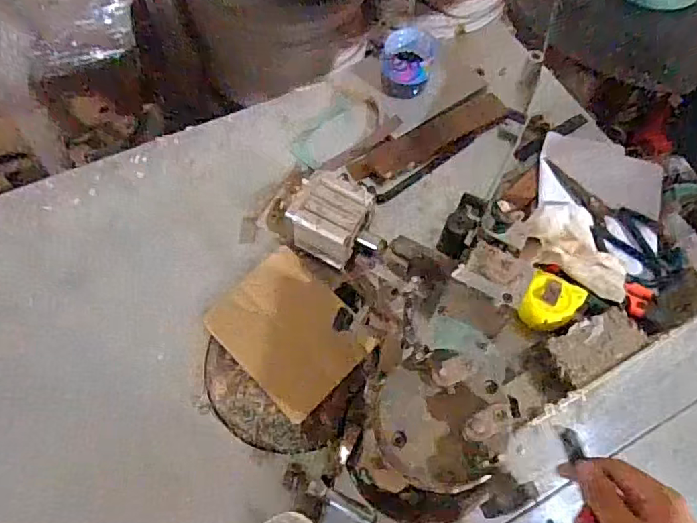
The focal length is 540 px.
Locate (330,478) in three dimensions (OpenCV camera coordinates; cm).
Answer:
(-1.9, 22.7, 56.3)

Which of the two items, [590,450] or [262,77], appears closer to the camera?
[590,450]

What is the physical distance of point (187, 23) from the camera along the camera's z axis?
4.905 feet

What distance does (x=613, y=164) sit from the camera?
760 millimetres

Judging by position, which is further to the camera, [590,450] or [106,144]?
[106,144]

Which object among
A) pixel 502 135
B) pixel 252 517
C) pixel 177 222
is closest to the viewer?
pixel 252 517

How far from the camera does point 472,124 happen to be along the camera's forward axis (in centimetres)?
78.1

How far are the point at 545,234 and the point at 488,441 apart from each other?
308 mm

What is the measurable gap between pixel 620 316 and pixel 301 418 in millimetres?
382

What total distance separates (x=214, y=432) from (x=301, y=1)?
1.418 meters

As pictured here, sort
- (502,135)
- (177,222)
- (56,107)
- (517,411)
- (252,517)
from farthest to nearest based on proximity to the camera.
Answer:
(56,107), (502,135), (177,222), (517,411), (252,517)

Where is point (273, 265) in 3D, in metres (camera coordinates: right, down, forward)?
(-0.093, 0.005, 0.663)

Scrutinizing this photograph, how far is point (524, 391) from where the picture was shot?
2.008 ft

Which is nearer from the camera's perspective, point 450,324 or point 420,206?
point 450,324

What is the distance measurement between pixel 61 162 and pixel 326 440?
1.203 m

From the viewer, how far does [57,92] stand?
49.95 inches

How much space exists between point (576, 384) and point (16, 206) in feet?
2.379

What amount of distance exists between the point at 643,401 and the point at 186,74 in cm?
143.3

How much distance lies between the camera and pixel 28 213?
70.4 cm

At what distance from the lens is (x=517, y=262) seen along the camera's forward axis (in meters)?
0.579

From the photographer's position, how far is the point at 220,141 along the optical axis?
747 mm

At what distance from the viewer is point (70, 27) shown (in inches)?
48.16

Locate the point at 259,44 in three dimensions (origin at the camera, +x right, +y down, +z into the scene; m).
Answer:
(-0.275, -0.668, 1.655)
